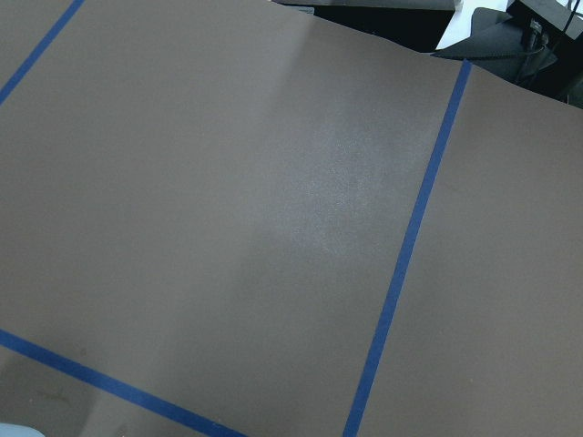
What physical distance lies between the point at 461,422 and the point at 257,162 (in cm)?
26.7

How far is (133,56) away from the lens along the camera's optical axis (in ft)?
1.359

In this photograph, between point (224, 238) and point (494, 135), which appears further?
point (494, 135)

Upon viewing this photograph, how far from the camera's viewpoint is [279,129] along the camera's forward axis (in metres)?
0.395

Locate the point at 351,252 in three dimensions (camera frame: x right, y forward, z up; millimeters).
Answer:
(50, 357, -30)

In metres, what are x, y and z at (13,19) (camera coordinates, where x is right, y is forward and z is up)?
(-0.282, 0.422, 0.200)

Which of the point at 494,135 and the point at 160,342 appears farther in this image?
the point at 494,135

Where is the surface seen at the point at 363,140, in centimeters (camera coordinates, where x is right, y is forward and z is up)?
(6.8, 39.7, 7.2)

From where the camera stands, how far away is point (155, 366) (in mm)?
315

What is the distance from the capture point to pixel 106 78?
403mm

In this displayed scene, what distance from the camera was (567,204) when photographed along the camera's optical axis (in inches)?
15.24

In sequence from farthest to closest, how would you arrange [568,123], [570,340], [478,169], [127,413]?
[568,123], [478,169], [570,340], [127,413]

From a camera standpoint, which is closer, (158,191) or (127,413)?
(127,413)

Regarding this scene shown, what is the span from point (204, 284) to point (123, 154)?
0.142 metres

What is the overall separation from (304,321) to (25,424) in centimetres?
21.2

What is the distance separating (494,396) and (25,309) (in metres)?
0.368

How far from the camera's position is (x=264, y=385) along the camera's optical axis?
0.315 meters

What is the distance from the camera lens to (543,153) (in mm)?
405

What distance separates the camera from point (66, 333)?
31.9 centimetres

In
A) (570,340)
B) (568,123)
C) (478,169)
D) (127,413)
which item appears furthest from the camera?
(568,123)

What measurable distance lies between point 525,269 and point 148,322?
317 millimetres

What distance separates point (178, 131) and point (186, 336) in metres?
0.184

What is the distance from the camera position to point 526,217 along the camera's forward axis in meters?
0.379
